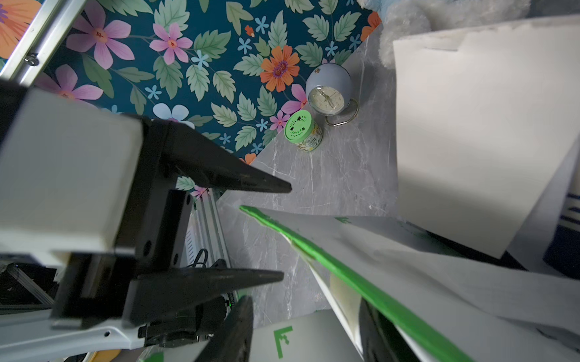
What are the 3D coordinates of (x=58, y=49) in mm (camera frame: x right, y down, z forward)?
(-381, -203, 384)

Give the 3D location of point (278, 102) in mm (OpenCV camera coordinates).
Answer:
(-27, -194, 588)

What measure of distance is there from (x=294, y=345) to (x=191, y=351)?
80 mm

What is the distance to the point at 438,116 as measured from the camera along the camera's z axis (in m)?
0.109

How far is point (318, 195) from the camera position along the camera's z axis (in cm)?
42.5

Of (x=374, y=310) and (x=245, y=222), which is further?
(x=245, y=222)

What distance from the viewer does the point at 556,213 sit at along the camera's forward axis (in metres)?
0.109

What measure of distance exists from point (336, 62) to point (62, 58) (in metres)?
0.548

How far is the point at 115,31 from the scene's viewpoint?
0.396m

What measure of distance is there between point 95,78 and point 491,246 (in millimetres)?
609

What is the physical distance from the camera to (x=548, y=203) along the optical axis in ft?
0.350

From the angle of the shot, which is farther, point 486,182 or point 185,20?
point 185,20

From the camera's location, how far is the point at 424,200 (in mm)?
155

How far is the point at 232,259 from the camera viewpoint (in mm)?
501

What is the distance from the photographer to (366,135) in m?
0.407

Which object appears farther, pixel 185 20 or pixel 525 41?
pixel 185 20

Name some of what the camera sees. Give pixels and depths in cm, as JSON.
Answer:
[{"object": "green tin", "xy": [303, 130], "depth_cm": 44.2}]

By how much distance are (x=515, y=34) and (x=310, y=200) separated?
1.217 feet
